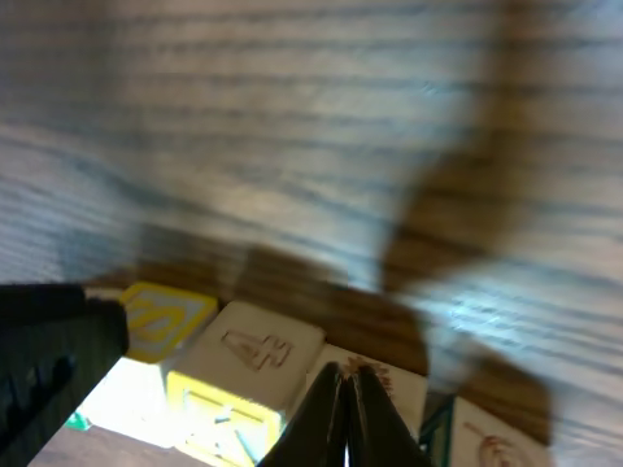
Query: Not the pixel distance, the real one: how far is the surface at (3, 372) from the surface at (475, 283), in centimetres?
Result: 9.6 centimeters.
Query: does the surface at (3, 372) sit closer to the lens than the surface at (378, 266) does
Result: Yes.
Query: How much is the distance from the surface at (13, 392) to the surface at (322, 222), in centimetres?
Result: 7.0 centimeters.
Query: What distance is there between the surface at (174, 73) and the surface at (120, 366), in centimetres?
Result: 7.3 centimeters.
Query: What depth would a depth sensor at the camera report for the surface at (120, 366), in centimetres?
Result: 10.9 centimeters.
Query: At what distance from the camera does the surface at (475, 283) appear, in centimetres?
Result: 9.6 centimeters.
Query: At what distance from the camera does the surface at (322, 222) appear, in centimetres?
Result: 10.4 centimeters.
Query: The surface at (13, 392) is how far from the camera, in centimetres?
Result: 8.4 centimeters.
